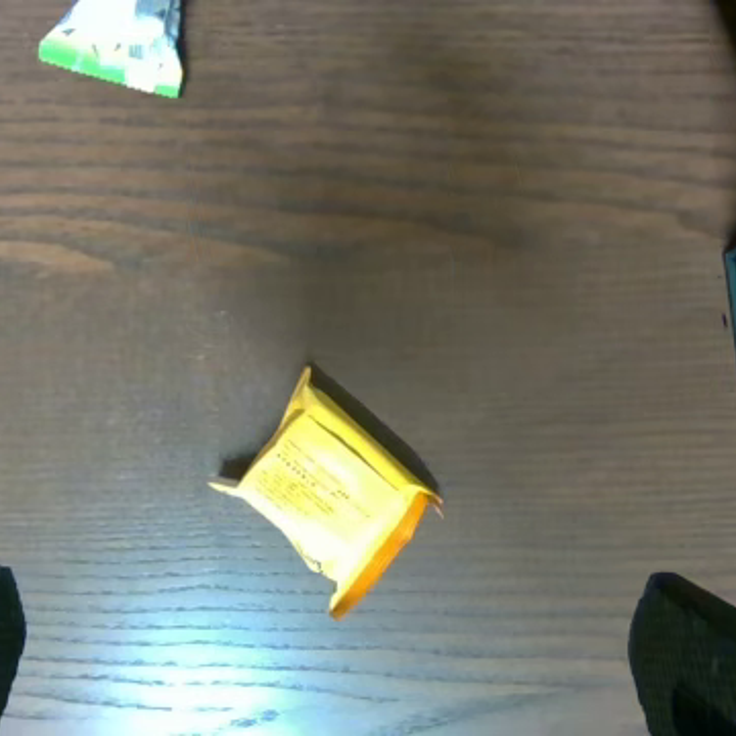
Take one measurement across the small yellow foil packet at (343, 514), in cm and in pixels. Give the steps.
True span ≈ 6.3 cm
Opposite edges: (270, 441), (390, 561)
Apparent span = √((390 - 270)² + (561 - 441)²) = 170 px
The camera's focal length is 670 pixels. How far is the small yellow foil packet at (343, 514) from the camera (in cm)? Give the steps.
Depth = focal length · true span / apparent span = 670 · 6.3 / 170 = 24.8 cm
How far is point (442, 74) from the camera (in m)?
0.289
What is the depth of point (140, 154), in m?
0.286
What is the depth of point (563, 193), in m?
0.284
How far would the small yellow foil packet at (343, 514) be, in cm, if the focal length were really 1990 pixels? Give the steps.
Depth = focal length · true span / apparent span = 1990 · 6.3 / 170 = 73.7 cm
